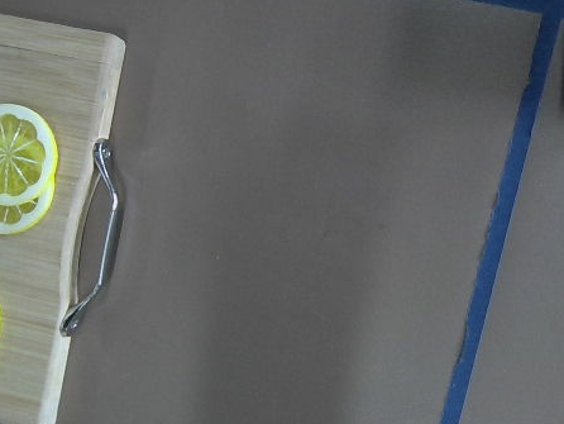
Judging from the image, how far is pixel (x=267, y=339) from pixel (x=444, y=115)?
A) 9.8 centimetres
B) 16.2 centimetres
B)
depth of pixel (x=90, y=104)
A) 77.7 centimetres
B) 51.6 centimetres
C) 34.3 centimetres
C)
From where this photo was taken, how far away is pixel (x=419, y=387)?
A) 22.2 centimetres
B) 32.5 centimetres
B)
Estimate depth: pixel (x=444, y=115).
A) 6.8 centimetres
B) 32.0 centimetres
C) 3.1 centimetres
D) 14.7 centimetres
B)
